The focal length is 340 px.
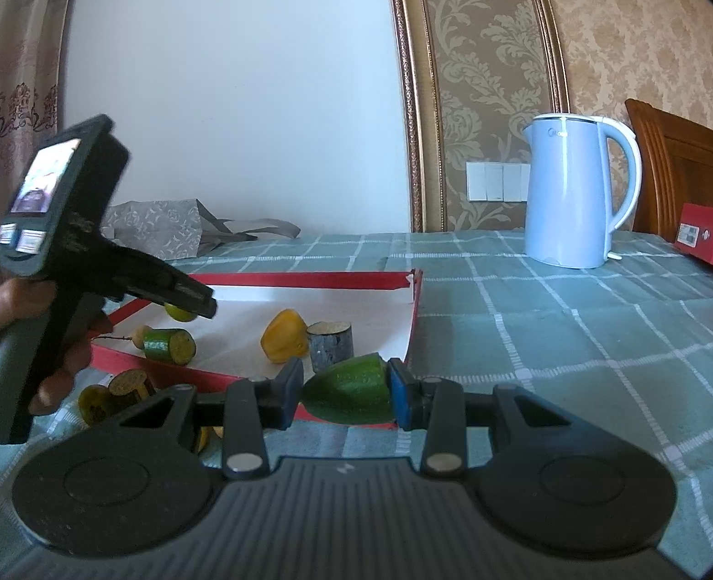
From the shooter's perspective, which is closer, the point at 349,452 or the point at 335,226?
the point at 349,452

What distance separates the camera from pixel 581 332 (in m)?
0.277

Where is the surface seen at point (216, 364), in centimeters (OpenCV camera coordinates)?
(-12.2, 6.5, 27.6)

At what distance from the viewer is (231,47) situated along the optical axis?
72.2cm

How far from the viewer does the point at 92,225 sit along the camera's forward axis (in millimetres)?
139

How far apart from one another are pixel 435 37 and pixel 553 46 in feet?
0.994

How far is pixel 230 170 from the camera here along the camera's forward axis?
2.787 feet

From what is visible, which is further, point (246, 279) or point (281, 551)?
point (246, 279)

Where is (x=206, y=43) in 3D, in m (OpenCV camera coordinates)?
(-0.426, -0.708, 0.719)

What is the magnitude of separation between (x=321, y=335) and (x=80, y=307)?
0.167 meters

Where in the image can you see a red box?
[699, 239]

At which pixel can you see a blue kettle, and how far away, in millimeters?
(569, 193), 422 millimeters

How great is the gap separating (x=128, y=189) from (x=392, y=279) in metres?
1.002

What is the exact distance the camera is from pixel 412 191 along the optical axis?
731 mm

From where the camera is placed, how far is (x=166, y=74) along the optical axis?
0.760 m

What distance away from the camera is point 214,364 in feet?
0.907

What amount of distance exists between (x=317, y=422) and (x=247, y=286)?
0.239m

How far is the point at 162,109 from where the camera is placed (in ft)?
2.627

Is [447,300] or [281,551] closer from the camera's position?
[281,551]
